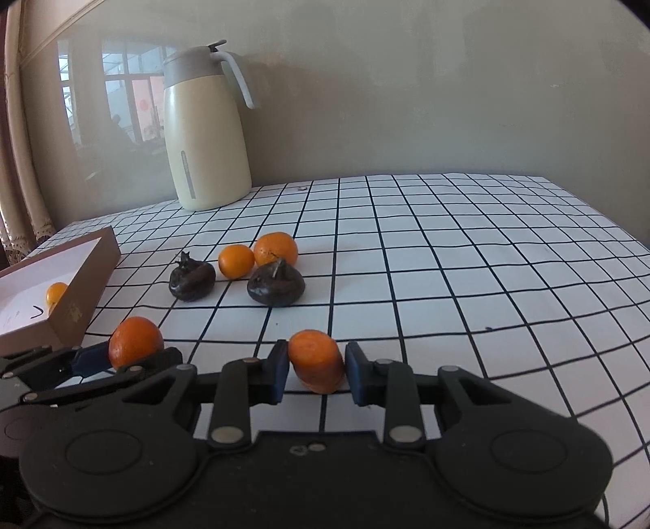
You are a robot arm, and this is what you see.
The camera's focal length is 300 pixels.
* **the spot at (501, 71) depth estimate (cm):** 39
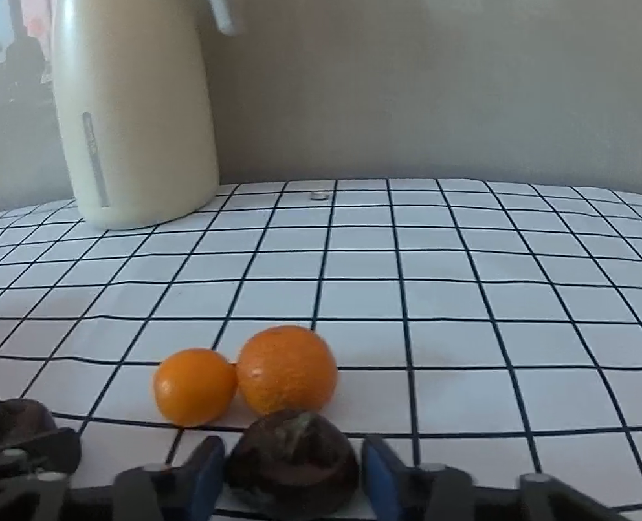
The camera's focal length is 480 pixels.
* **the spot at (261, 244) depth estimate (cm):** 34
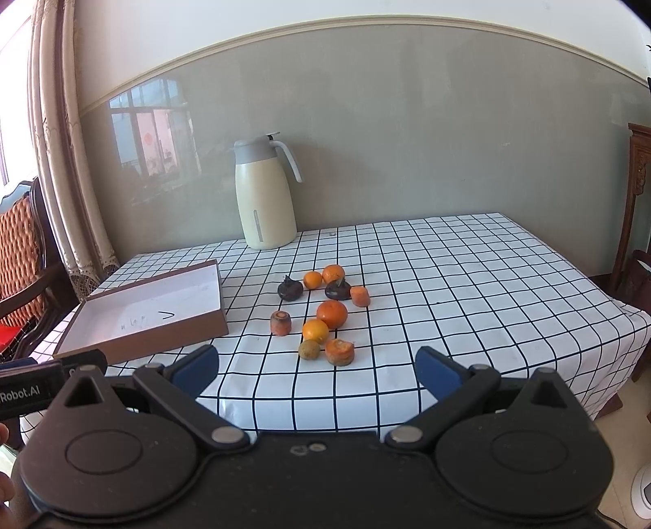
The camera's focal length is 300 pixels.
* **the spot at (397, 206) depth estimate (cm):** 79
